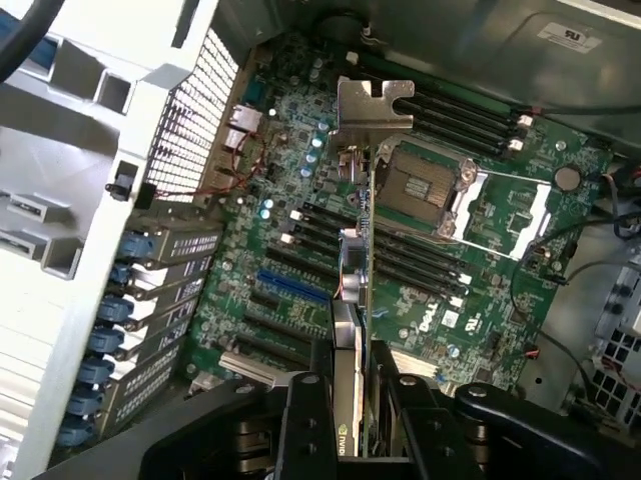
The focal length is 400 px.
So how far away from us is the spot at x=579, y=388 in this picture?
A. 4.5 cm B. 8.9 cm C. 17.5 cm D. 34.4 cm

D

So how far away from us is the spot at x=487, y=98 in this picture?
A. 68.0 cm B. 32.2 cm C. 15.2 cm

B

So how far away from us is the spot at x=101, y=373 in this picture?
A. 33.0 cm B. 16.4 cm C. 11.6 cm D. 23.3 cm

D

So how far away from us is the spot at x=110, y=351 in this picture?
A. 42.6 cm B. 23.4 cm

B

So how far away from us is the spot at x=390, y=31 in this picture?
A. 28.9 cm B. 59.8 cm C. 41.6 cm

A

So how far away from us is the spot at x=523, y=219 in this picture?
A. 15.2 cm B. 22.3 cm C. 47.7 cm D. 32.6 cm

D

